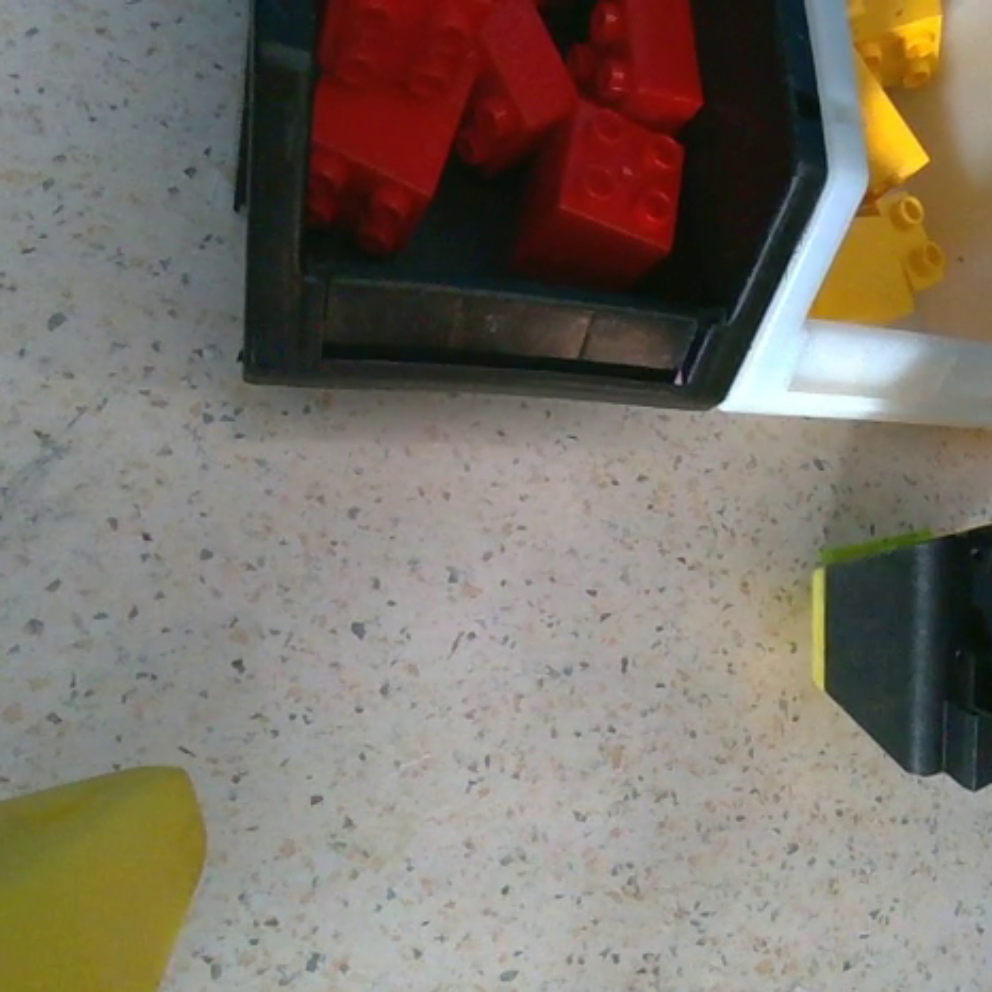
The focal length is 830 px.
Prompt: Is the white bin at (893, 369) at a distance of less than 10 centimeters from the tips of the gripper fingers? Return JSON.
Response: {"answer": false}

